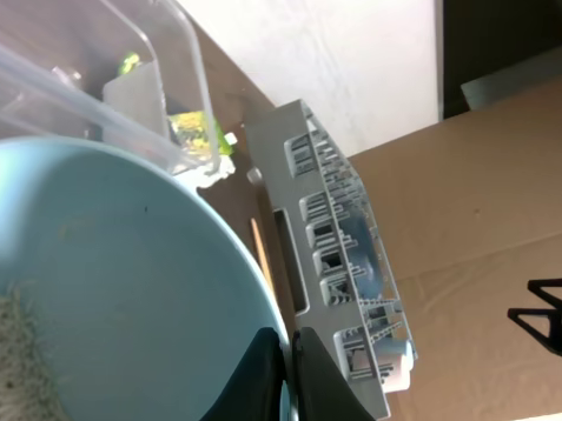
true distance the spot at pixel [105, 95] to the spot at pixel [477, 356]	106.8 cm
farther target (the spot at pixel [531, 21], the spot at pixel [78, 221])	The spot at pixel [531, 21]
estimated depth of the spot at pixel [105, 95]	29.3 cm
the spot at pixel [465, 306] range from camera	102.3 cm
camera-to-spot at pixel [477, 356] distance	99.2 cm
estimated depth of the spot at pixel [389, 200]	114.8 cm
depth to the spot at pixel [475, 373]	98.6 cm
